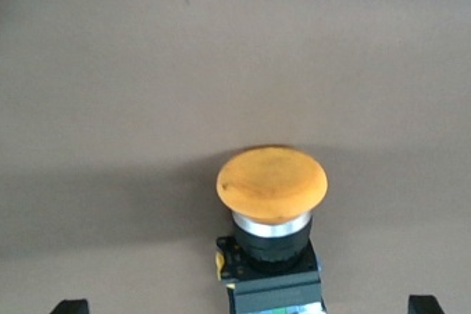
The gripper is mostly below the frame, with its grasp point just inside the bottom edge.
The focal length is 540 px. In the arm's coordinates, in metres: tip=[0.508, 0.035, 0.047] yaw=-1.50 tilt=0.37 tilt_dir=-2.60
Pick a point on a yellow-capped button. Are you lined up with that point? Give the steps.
Yellow-capped button: pixel (270, 246)
Going straight down, the gripper lands at: (241, 244)
Offset right in the image ≈ 0.010 m
Offset up in the image ≈ 0.000 m
Image right, in the arm's axes = (cos(yaw), sin(yaw)) = (cos(-1.50), sin(-1.50)) = (0.071, -0.997)
Image up, in the arm's axes = (-sin(yaw), cos(yaw)) = (0.997, 0.071)
Move = offset right × image right + offset up × image up = 0.010 × (0.071, -0.997) + 0.000 × (0.997, 0.071) = (0.001, -0.010) m
Goal = tip + move = (0.508, 0.035) + (0.001, -0.010) = (0.509, 0.025) m
Length of the move = √(0.001² + (-0.010)²) = 0.010 m
Lined up (within 0.02 m)? 0.010 < 0.02, so yes
